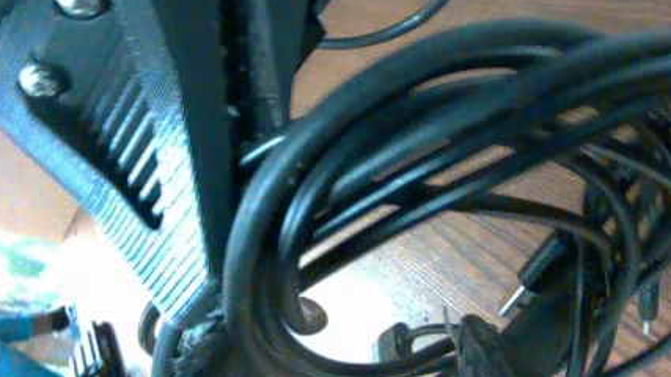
Along the viewing direction, how far away is pixel x=176, y=278? -> Approximately 87 millimeters.
What's the distance to pixel x=665, y=10 from the camera position? -> Roughly 252 millimeters.
For this image, is pixel x=99, y=142 less than 45 millimeters away from the camera? Write 1 for yes and 0 for no. -> 0
Could you estimate how far pixel x=258, y=14 is from the camera? -> Looks like 97 millimeters.
Distance of pixel x=90, y=143 from the lens? -> Pixel x=90, y=143 sits about 102 millimeters away.
Quick one: depth of pixel x=252, y=307? -> About 85 millimeters from the camera.
Tell me how far it is between pixel x=154, y=13 and pixel x=258, y=14. -> Around 21 millimeters, point to point.
